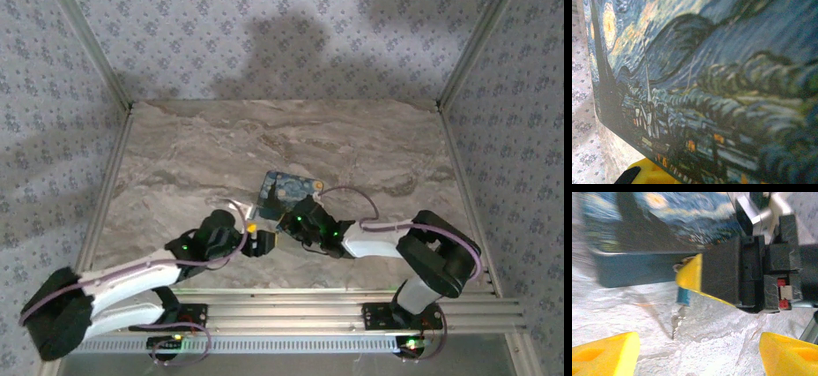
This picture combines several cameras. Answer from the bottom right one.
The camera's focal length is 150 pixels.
Need the left-right offset of the painted box seen at (633, 266) wrt the fingertips.

left by 6 centimeters

Still short of the painted box seen at (633, 266) after the jaws advance 3.3 centimeters straight ahead?

yes

